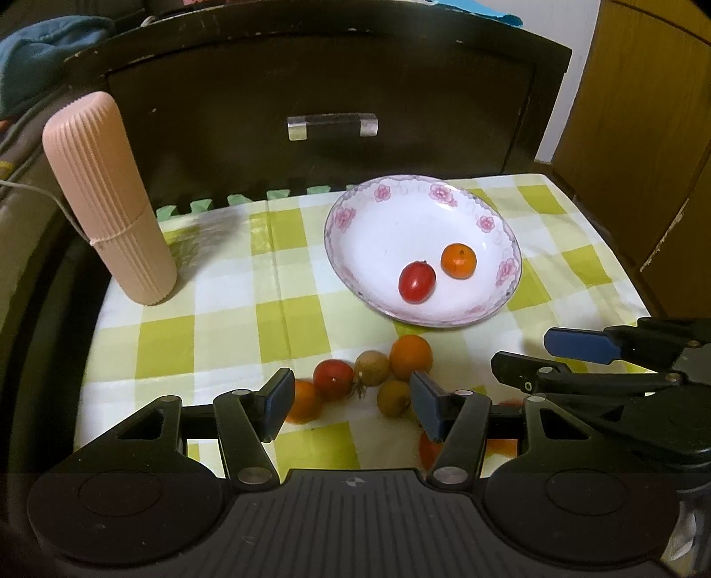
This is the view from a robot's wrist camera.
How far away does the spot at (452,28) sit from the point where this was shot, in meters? 0.226 meters
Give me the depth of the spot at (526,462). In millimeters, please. 60 millimeters
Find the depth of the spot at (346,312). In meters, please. 0.275 meters
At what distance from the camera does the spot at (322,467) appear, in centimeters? 20.3 centimeters
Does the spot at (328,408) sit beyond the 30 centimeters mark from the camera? no
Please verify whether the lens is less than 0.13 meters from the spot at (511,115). no
